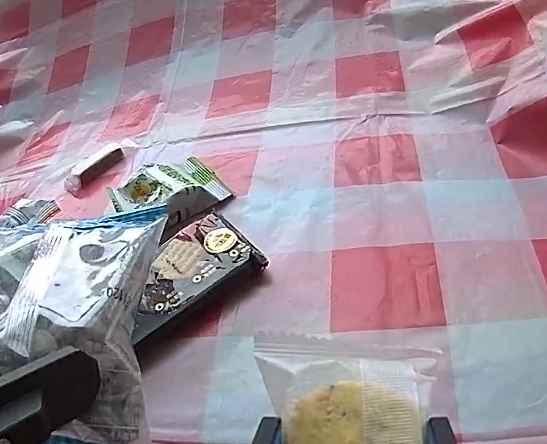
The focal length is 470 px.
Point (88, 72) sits 50.5 cm from the camera.
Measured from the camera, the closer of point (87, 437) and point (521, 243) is point (87, 437).
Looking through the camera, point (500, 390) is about 17.9 cm away.
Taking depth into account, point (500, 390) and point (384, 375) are 10.1 cm apart.
